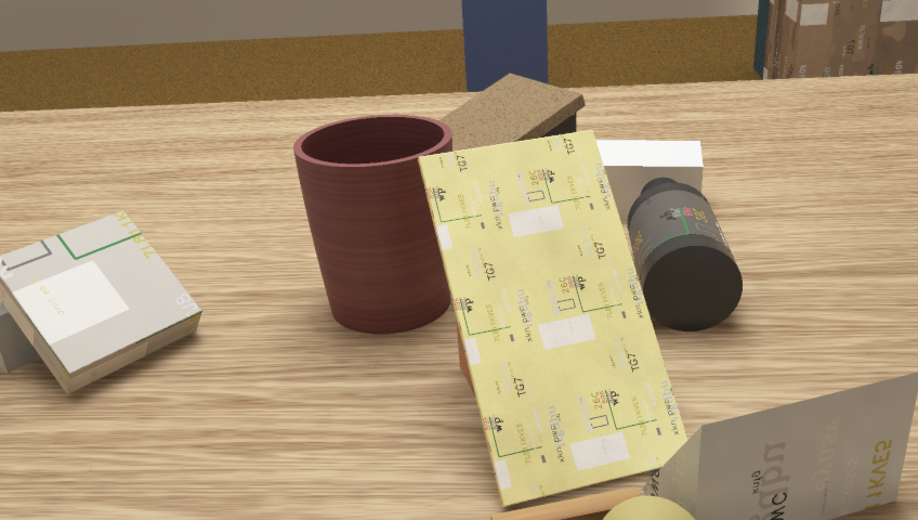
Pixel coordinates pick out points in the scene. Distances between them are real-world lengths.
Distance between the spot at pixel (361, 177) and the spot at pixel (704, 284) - 7.9 in
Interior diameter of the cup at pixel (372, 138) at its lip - 3.3 in
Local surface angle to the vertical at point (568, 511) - 88 degrees
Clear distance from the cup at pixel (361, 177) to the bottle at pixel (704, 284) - 4.4 in
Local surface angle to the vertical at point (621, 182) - 0 degrees
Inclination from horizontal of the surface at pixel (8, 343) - 90 degrees
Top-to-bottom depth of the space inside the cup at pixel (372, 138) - 4.2 in
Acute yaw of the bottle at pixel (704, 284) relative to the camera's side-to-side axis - 86 degrees
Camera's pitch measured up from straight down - 64 degrees
